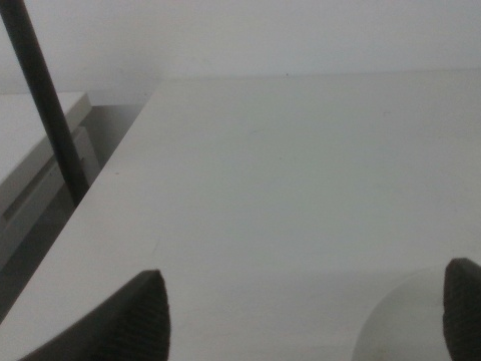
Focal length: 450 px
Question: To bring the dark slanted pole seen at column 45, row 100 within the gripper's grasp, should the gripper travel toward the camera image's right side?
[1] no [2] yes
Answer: 1

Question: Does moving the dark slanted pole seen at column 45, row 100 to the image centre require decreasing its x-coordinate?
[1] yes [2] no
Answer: 2

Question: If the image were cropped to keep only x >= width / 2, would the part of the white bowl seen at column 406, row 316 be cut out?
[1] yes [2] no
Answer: 2

